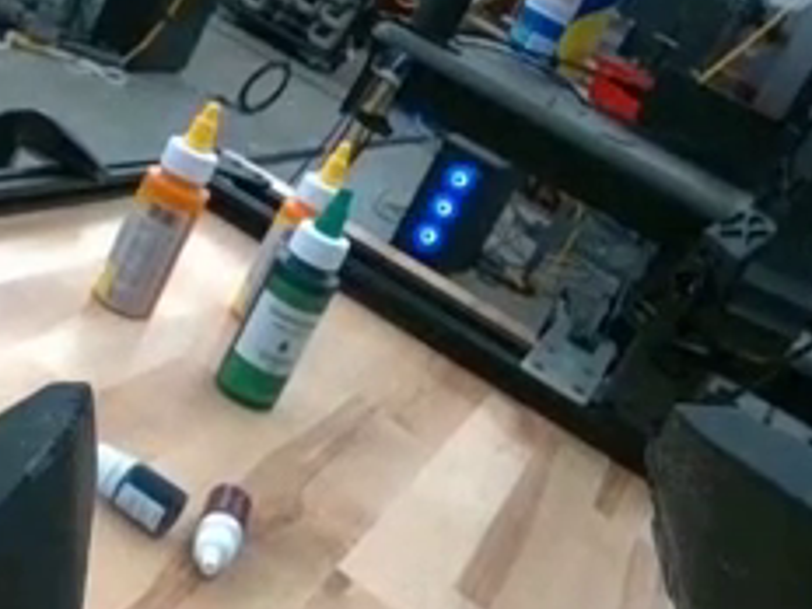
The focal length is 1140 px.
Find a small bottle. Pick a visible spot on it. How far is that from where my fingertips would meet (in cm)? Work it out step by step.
Where the fingertips would meet: pixel (388, 442), depth ≈ 11.0 cm
Small bottle: pixel (176, 183), depth ≈ 60.3 cm
Forward = object depth - fingertip depth = 60.3 - 11.0 = 49.3 cm
Right of the fingertips ≈ -6.6 cm
Down from the fingertips ≈ -5.1 cm
Distance = √(forward² + right² + down²) = √(49.3² + (-6.6)² + (-5.1)²) = 50.0 cm
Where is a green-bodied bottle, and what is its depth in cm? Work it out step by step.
Position in the image: (299, 288)
Edges: (237, 401), (349, 199)
Span in the image = √((349 - 237)² + (401 - 199)²) = 231 px
Actual span ≈ 12.0 cm
Distance from the camera = focal length · actual span / span in the image = 1140 · 12.0 / 231 = 59.2 cm
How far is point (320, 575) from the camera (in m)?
0.48
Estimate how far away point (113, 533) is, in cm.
42.8
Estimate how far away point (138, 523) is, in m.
0.44
